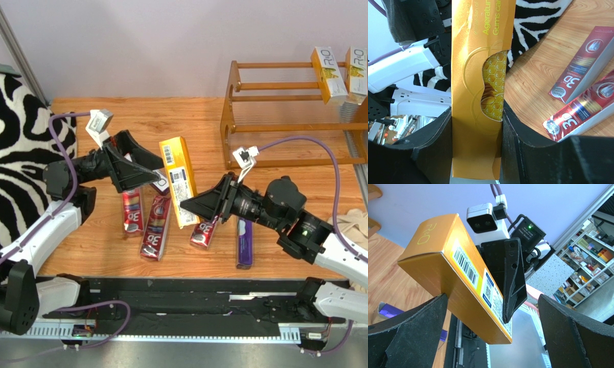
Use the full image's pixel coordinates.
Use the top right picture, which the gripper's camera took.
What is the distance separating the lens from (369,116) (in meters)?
0.382

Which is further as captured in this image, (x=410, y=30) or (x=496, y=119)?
(x=410, y=30)

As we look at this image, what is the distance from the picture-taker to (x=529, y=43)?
0.574 metres

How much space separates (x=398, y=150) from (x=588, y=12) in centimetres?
59.0

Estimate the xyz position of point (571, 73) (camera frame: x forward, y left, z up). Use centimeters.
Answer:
(40.8, -19.0, 4.5)

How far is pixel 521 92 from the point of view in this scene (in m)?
0.557

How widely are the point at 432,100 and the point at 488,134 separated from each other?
1.217ft

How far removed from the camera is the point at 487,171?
12.8cm

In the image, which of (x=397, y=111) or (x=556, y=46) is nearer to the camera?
(x=397, y=111)

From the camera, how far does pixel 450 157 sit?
0.125m

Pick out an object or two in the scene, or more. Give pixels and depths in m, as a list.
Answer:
- carton [478,96]: 0.112 m

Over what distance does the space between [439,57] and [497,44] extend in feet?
0.816

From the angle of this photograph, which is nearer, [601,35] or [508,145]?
[508,145]

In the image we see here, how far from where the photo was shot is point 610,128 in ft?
1.116

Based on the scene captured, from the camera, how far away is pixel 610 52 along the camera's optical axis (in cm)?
38.2

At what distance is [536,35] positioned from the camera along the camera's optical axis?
567 mm

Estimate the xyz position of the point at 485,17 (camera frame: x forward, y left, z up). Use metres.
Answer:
(0.101, 0.003, 0.046)
